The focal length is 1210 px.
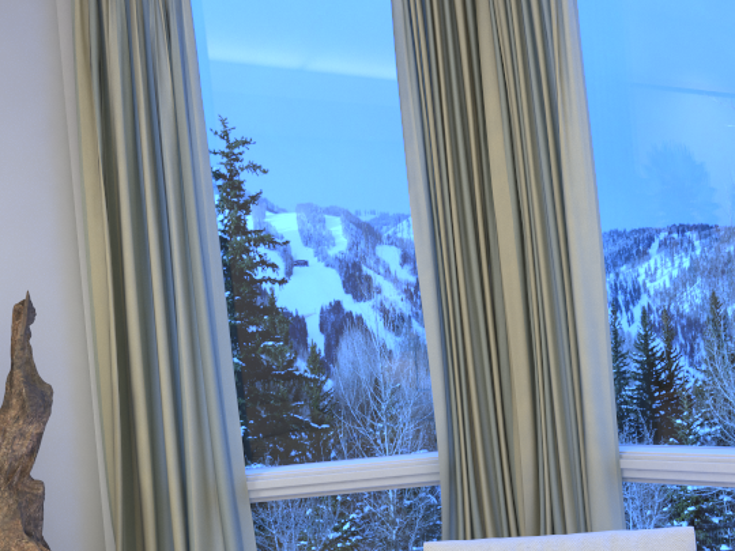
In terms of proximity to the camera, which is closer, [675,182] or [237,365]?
[675,182]

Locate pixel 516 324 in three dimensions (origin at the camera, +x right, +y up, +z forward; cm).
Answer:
(42, -14, 336)

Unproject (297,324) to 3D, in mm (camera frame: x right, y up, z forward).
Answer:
(-205, -145, 3573)

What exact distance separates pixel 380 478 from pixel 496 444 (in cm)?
35

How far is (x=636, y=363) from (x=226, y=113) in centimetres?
140

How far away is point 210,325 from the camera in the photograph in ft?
11.3

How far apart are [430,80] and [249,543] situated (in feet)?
4.68

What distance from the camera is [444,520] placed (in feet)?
11.2

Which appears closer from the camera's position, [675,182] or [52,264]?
[675,182]

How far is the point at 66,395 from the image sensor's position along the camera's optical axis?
3458 millimetres

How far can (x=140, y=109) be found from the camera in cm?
344

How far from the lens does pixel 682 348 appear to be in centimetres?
313

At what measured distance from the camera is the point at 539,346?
3.33 m

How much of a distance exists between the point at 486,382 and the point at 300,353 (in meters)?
0.56

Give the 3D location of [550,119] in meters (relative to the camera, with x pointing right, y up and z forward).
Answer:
(0.50, 0.43, 3.27)

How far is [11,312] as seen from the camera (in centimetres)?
337

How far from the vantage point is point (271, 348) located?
3.57 m

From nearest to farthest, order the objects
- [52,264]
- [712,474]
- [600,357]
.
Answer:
[712,474] → [600,357] → [52,264]

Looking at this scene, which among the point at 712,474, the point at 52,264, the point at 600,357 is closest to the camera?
the point at 712,474

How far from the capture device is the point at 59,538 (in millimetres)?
3408

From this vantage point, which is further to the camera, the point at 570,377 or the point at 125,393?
the point at 125,393

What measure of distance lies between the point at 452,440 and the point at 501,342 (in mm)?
317

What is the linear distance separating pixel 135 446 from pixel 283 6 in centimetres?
135
